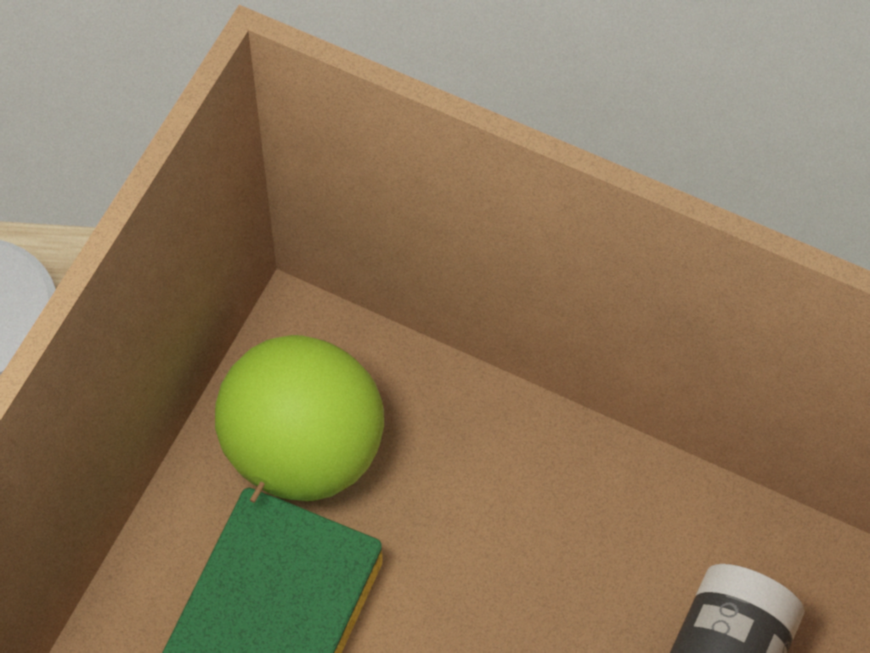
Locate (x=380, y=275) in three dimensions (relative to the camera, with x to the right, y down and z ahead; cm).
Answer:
(-2.7, -2.5, 103.2)

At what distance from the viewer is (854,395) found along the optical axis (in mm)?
914

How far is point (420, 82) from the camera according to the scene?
2.881 feet

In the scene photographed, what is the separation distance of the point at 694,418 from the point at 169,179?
289mm

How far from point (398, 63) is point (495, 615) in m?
0.63

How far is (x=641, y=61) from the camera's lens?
1.51m

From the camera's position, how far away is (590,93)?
5.103ft

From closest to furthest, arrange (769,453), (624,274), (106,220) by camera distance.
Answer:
1. (106,220)
2. (624,274)
3. (769,453)

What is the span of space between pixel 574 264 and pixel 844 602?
22.3 centimetres

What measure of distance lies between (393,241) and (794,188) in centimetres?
73.5

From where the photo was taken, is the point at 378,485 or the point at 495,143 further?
the point at 378,485

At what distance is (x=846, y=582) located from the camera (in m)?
1.01

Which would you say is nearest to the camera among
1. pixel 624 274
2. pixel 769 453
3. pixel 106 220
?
pixel 106 220

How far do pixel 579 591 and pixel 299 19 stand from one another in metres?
0.62

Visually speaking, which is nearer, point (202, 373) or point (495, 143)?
point (495, 143)

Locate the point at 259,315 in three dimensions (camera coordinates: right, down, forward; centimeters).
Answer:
(-9.0, -0.6, 107.2)

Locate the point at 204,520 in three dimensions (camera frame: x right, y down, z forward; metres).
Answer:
(-0.112, 0.094, 1.022)

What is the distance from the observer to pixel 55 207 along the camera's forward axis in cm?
176.5

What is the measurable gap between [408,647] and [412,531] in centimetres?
5.8

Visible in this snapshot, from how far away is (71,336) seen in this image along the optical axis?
843mm

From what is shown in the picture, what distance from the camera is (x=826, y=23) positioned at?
145.7 centimetres

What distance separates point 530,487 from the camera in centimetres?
103.2
